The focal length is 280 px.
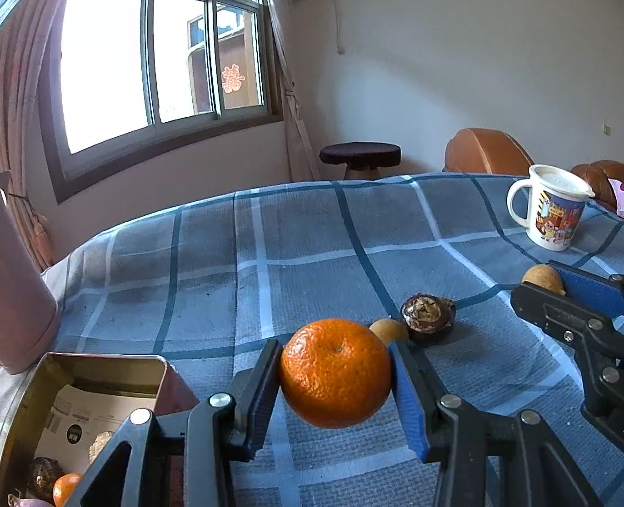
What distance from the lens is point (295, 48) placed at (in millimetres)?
1965

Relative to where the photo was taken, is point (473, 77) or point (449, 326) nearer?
point (449, 326)

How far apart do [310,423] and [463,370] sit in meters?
0.125

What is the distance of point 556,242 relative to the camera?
266 mm

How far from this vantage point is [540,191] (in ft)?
0.846

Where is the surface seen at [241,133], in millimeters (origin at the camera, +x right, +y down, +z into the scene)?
(-485, -819, 1737)

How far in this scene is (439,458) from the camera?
0.182 ft

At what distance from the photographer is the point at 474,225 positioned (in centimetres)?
32.3

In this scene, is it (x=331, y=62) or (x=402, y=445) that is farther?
(x=331, y=62)

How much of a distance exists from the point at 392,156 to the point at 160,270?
75.43 inches

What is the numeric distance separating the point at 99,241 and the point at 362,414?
0.396 m

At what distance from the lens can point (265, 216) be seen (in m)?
0.325

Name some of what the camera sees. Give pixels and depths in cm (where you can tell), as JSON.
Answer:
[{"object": "orange mandarin", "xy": [336, 372], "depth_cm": 9.1}, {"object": "dark husked fruit", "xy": [428, 313], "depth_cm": 18.2}, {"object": "open metal tin", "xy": [57, 415]}, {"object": "checked blue tablecloth", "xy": [284, 243], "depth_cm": 30.7}]

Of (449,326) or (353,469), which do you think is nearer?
(353,469)

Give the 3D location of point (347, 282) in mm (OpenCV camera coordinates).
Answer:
(34, 27, 260)

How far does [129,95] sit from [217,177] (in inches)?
29.72

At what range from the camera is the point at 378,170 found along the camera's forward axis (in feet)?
6.753

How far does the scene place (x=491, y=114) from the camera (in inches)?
70.46
